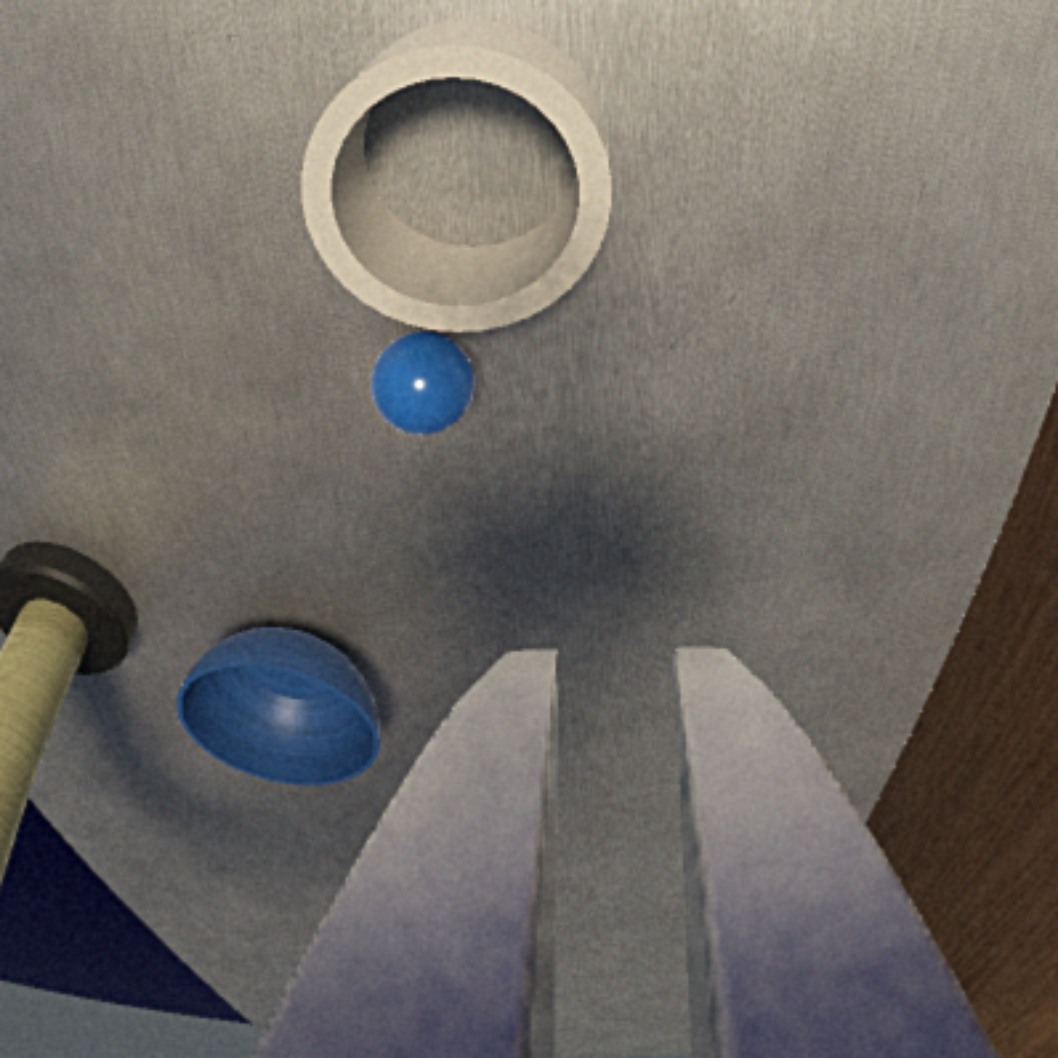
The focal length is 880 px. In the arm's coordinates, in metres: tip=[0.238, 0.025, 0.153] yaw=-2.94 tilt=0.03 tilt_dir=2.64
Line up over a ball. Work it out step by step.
Ball: pixel (421, 384)
Going straight down, the gripper lands at: (596, 198)
Gap right in the image ≈ -0.065 m
Gap up in the image ≈ -0.072 m
Image right, in the arm's axes = (cos(yaw), sin(yaw)) = (cos(-2.94), sin(-2.94)) = (-0.980, -0.200)
Image up, in the arm's axes = (-sin(yaw), cos(yaw)) = (0.200, -0.980)
Move = gap right * image right + gap up * image up = -0.065 * (-0.980, -0.200) + (-0.072) * (0.200, -0.980) = (0.049, 0.084) m
Target = tip + move = (0.238, 0.025) + (0.049, 0.084) = (0.287, 0.109) m
Length of the move = sqrt(0.049^2 + 0.084^2) = 0.097 m
Lined up before the move (within 0.02 m)? 0.097 >= 0.02, so no
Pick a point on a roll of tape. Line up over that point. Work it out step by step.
Roll of tape: pixel (421, 261)
Going straight down, the gripper lands at: (596, 198)
Gap right in the image ≈ -0.061 m
Gap up in the image ≈ -0.030 m
Image right, in the arm's axes = (cos(yaw), sin(yaw)) = (cos(-2.94), sin(-2.94)) = (-0.980, -0.200)
Image up, in the arm's axes = (-sin(yaw), cos(yaw)) = (0.200, -0.980)
Move = gap right * image right + gap up * image up = -0.061 * (-0.980, -0.200) + (-0.030) * (0.200, -0.980) = (0.054, 0.042) m
Target = tip + move = (0.238, 0.025) + (0.054, 0.042) = (0.292, 0.067) m
Length of the move = sqrt(0.054^2 + 0.042^2) = 0.068 m
Lined up before the move (within 0.02 m)? 0.068 >= 0.02, so no
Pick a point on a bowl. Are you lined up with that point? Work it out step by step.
Bowl: pixel (280, 708)
Going straight down, the gripper lands at: (596, 198)
Gap right in the image ≈ -0.192 m
Gap up in the image ≈ -0.300 m
Image right, in the arm's axes = (cos(yaw), sin(yaw)) = (cos(-2.94), sin(-2.94)) = (-0.980, -0.200)
Image up, in the arm's axes = (-sin(yaw), cos(yaw)) = (0.200, -0.980)
Move = gap right * image right + gap up * image up = -0.192 * (-0.980, -0.200) + (-0.300) * (0.200, -0.980) = (0.128, 0.332) m
Target = tip + move = (0.238, 0.025) + (0.128, 0.332) = (0.366, 0.357) m
Length of the move = sqrt(0.128^2 + 0.332^2) = 0.356 m
Lined up (within 0.02 m)? 0.356 >= 0.02, so no
